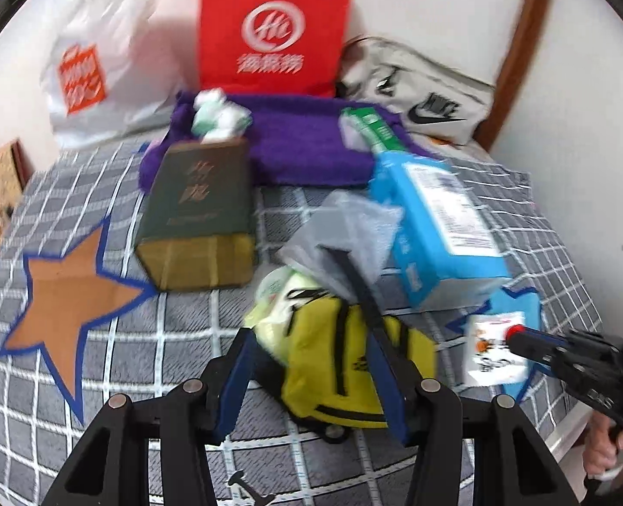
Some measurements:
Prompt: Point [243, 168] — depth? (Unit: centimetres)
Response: 19.5

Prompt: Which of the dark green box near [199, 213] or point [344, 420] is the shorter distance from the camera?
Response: point [344, 420]

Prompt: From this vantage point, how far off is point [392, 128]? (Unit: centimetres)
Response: 37.9

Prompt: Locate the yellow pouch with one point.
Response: [337, 356]

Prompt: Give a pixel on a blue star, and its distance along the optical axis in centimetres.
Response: [528, 304], 22.3 cm

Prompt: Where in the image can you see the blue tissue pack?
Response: [437, 235]

